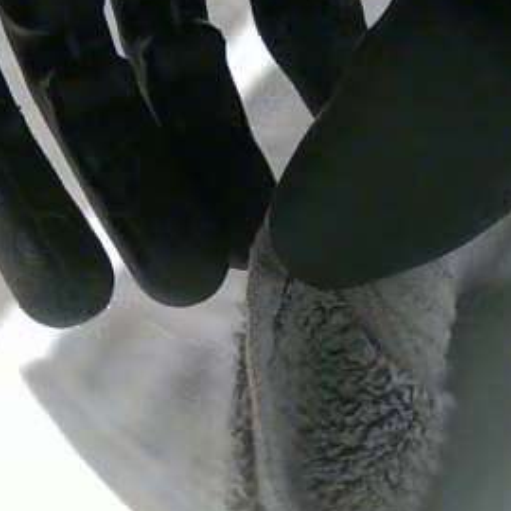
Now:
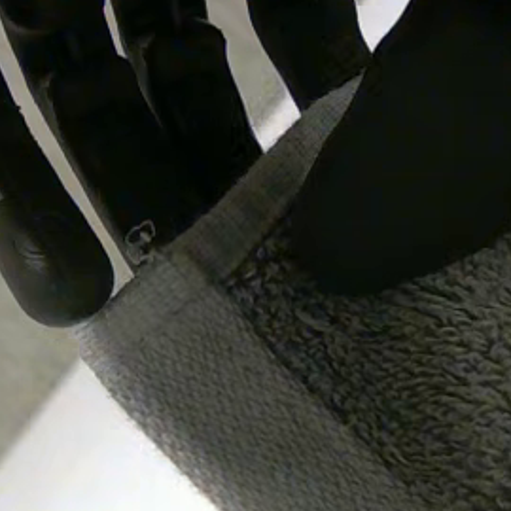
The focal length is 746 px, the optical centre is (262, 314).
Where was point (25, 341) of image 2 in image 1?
out of view
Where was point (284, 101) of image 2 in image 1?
hidden
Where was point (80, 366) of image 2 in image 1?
out of view
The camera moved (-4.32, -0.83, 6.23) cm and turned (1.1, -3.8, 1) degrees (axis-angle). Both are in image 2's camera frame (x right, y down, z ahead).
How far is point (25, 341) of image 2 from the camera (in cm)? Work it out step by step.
Match in image 1: out of view, so can't triangulate
Depth by eye ≈ 58.2 cm
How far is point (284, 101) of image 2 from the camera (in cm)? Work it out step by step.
Match in image 1: hidden, so can't triangulate
Depth by eye ≈ 61.8 cm
